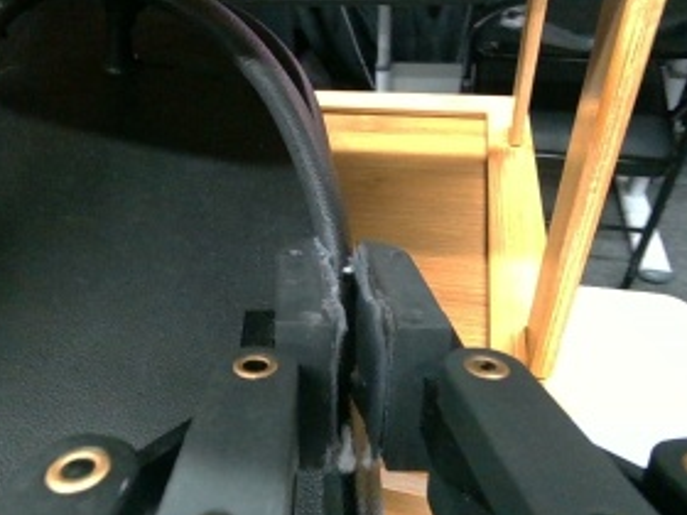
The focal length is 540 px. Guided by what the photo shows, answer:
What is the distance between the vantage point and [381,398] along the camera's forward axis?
7.9cm

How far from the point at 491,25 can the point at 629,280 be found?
0.693 meters

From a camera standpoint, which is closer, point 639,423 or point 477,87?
point 639,423

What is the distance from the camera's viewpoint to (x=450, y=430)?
7.0cm

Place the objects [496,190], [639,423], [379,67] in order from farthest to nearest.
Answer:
1. [379,67]
2. [639,423]
3. [496,190]

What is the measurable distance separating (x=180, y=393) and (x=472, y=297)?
0.101 m

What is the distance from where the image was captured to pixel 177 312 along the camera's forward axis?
14.8 centimetres

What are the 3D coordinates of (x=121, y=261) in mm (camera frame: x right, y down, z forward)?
(-69, 1, 160)

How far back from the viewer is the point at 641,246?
1.245 m

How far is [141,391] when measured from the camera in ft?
0.445

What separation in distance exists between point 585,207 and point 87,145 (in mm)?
152

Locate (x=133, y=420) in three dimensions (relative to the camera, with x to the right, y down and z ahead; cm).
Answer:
(-5.3, 4.1, 13.1)

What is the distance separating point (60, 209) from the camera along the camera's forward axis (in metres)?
0.166

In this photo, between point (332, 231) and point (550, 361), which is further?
point (550, 361)

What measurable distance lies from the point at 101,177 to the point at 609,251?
4.739ft

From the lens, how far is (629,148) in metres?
1.078

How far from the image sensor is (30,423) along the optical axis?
136 millimetres

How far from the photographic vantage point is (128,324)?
0.491ft

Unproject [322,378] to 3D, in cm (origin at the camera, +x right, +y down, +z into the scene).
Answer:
(-0.3, 1.8, 7.8)

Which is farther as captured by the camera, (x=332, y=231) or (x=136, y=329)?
(x=136, y=329)

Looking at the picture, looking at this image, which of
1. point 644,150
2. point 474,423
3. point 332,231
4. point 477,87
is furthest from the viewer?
point 477,87

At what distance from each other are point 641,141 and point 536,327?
1.088 meters

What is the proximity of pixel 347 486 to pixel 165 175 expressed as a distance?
12.0 centimetres
